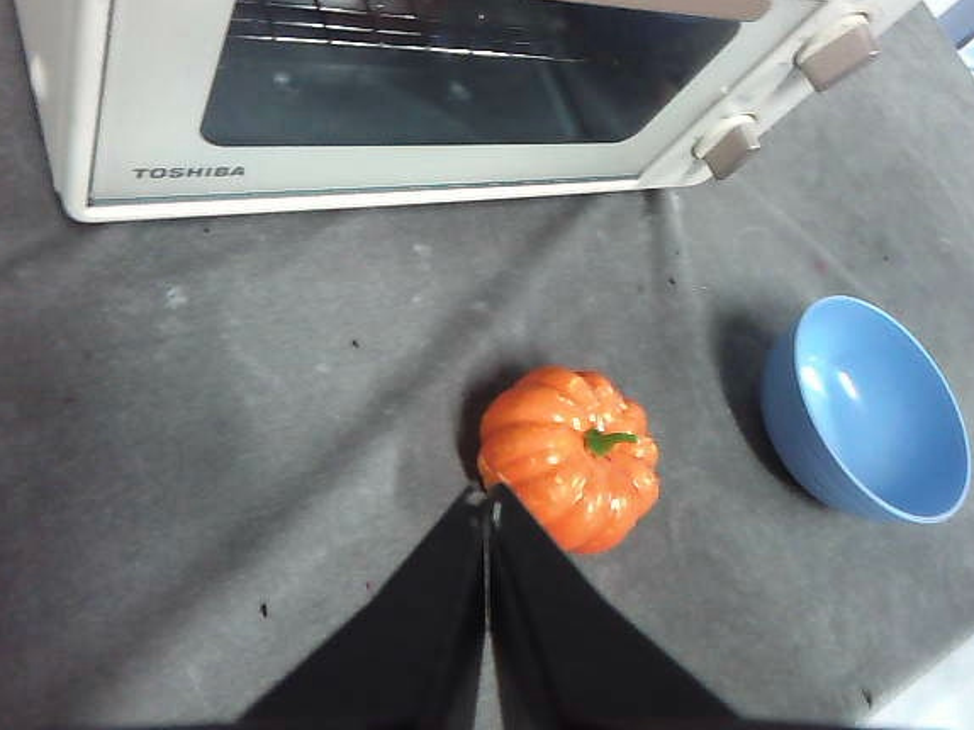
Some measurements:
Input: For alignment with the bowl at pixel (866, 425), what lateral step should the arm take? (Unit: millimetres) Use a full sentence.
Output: The lateral move that lines the hand up with the bowl at pixel (866, 425) is 241 mm to the right.
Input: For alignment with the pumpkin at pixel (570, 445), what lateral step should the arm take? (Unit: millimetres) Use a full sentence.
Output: The lateral move that lines the hand up with the pumpkin at pixel (570, 445) is 36 mm to the right.
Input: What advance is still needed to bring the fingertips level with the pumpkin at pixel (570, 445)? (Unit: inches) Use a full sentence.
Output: In the gripper's forward direction, the gap from the tips to the pumpkin at pixel (570, 445) measures 7.0 in.
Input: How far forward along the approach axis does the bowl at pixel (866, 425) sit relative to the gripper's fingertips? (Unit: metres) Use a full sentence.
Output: The gripper's remaining advance to be level with the bowl at pixel (866, 425) is 0.325 m.
